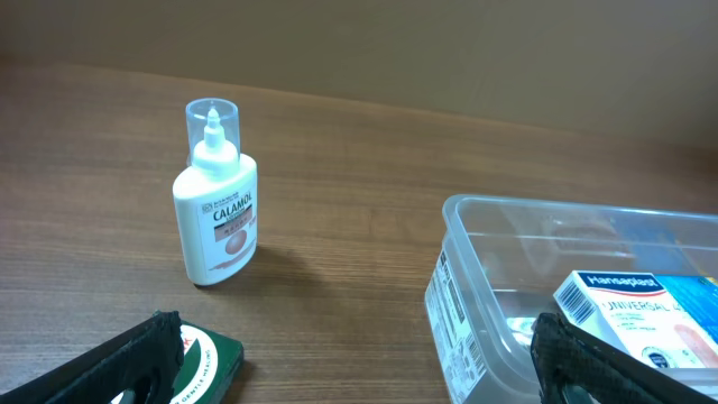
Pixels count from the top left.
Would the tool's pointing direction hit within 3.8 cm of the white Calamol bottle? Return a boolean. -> False
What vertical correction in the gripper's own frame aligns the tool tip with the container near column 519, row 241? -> Down: 8.3 cm
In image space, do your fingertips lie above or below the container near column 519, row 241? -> Below
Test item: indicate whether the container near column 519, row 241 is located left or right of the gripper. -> Right
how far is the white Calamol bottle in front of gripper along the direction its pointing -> 13.9 cm
